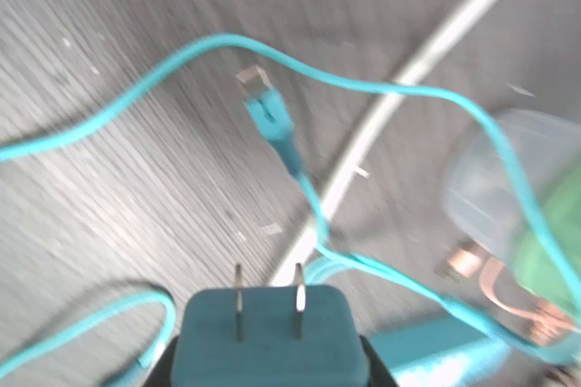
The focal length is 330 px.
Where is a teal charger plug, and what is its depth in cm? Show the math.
Pixel: (270, 366)
Endpoints: (170, 380), (368, 380)
Apparent span = 368 - 170 = 198 px
Real span ≈ 3.9 cm
Distance from the camera = focal length × real span / apparent span = 330 × 3.9 / 198 = 6.5 cm
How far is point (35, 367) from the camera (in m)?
0.154
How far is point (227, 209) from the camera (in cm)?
15.6
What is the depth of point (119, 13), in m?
0.107
